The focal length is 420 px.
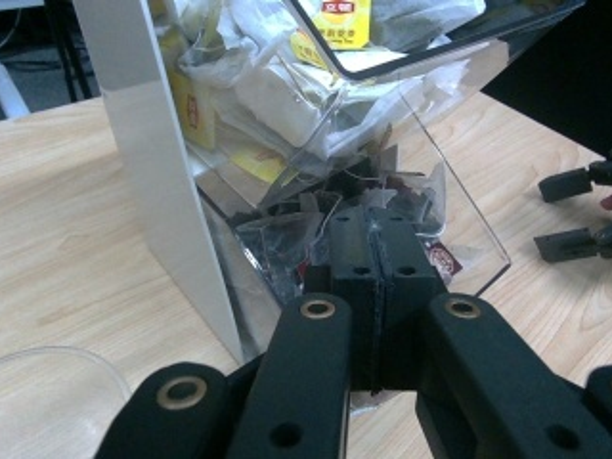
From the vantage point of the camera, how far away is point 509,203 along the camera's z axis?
1.249 ft

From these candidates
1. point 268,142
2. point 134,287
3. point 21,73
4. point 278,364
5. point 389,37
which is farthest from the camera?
point 21,73

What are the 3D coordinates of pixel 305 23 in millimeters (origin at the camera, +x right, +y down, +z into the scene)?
(0, -45, 90)

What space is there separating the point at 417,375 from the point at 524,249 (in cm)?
30.3

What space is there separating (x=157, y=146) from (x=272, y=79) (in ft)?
0.257

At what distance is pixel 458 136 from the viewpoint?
1.491 feet

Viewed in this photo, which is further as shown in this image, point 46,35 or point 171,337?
point 46,35

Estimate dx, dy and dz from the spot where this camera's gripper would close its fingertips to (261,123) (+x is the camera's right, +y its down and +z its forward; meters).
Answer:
(-0.032, -0.048, 0.046)

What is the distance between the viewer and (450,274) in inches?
8.74

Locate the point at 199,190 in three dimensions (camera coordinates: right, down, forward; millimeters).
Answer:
(-46, -17, 182)

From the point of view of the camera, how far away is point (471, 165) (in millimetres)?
418

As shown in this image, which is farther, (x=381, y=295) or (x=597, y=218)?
(x=597, y=218)

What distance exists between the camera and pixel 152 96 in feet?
0.546

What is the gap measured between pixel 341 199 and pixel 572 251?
20.7 centimetres

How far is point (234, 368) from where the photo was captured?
25.2 centimetres

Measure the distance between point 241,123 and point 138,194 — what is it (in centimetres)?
13.0

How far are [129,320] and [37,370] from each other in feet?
0.176

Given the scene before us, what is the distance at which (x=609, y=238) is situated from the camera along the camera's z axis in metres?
0.284

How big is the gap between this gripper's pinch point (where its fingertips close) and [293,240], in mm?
92

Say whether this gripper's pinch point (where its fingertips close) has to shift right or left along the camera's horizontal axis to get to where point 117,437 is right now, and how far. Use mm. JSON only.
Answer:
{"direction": "left", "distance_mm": 38}

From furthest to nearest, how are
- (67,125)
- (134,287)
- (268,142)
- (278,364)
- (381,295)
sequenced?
(67,125) → (134,287) → (268,142) → (381,295) → (278,364)

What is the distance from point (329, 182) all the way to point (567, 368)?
201 millimetres

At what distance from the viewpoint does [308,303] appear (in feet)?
0.251

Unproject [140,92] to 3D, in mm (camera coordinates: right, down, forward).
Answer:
(-69, -57, 176)

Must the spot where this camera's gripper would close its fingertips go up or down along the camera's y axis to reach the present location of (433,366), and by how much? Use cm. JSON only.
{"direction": "down", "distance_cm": 1.8}

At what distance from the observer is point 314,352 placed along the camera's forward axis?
0.207 feet
